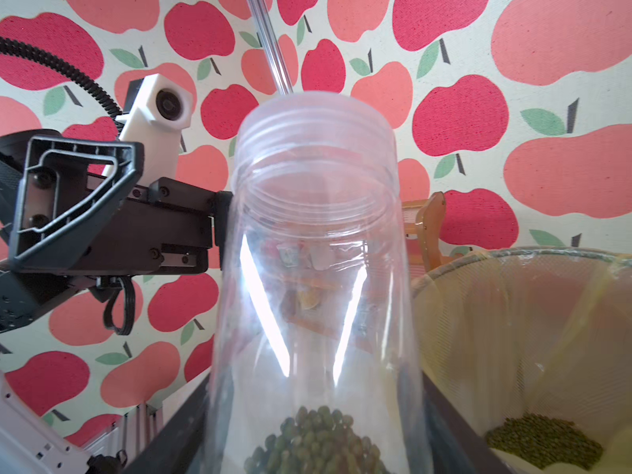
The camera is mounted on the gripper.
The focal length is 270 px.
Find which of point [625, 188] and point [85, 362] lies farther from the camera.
Point [85, 362], it's more distant.

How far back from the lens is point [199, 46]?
I'd say 72.4 cm.

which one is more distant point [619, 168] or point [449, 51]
Point [449, 51] is further away.

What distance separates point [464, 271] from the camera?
33.4 cm or so.

